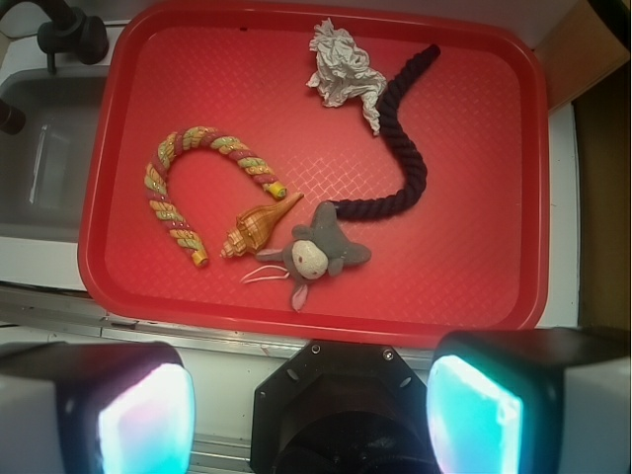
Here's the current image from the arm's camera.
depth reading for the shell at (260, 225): 269 mm
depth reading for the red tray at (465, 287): 286 mm
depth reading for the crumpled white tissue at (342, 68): 280 mm
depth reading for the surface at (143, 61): 309 mm
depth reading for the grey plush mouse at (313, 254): 258 mm
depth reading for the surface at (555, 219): 305 mm
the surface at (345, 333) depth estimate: 273 mm
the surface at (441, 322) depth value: 283 mm
